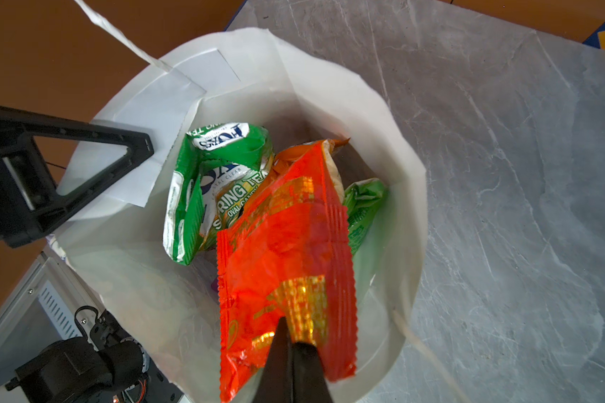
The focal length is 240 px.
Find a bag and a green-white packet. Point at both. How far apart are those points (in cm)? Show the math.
Bag: at (239, 76), depth ~ 16.9 cm
Green-white packet: at (225, 157), depth ~ 17.3 cm
Offset across the image ~ 5.4 cm
Depth offset = 17.3 - 16.9 = 0.4 cm
Straight-line distance = sqrt(offset across the image**2 + depth offset**2) = sqrt(5.4**2 + 0.4**2) = 5.4 cm
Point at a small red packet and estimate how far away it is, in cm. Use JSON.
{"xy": [284, 255], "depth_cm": 9.1}
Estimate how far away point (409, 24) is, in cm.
43.4
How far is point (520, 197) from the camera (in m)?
0.33
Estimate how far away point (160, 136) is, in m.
0.18
